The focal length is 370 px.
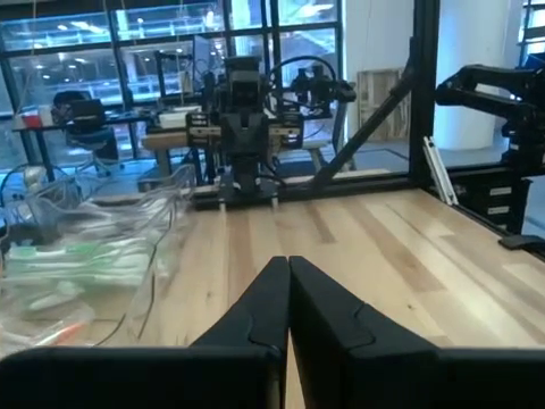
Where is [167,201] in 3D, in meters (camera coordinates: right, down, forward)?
(-0.192, -0.005, 0.665)

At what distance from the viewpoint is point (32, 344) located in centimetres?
31.9

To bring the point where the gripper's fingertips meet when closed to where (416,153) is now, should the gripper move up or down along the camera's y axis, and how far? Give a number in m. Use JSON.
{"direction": "up", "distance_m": 0.124}

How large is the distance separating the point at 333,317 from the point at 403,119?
29.79 inches

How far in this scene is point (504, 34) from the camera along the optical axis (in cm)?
352.6

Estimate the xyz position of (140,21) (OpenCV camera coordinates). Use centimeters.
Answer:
(-138.8, -192.2, 379.6)

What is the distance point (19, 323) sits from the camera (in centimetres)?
42.2

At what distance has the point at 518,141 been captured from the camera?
805 mm

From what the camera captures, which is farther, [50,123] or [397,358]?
[50,123]

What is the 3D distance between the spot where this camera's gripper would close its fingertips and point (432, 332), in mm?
314

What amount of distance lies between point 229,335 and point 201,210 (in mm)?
712

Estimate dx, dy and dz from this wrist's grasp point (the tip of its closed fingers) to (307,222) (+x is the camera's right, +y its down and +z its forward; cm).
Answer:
(5.5, 1.1, 55.0)

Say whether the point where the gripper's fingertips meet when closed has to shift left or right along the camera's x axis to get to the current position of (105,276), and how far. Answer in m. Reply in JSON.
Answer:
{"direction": "left", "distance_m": 0.222}

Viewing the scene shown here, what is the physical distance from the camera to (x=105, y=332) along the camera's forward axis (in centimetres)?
39.9

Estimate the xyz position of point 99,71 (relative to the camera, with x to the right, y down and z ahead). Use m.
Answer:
(-1.890, -1.455, 3.931)

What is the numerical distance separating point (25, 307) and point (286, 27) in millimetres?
4216

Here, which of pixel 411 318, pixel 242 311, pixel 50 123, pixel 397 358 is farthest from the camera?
pixel 50 123

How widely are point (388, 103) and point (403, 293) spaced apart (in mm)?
432

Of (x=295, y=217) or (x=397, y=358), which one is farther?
(x=295, y=217)

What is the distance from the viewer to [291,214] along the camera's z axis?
70.4 cm

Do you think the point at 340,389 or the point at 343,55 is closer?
the point at 340,389

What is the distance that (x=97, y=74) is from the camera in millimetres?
3942

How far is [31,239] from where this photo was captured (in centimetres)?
60.6

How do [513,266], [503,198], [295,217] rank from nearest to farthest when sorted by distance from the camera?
[513,266] < [295,217] < [503,198]

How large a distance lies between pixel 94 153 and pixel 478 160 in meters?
3.930

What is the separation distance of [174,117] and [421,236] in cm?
188.3

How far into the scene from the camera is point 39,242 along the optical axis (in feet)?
1.974
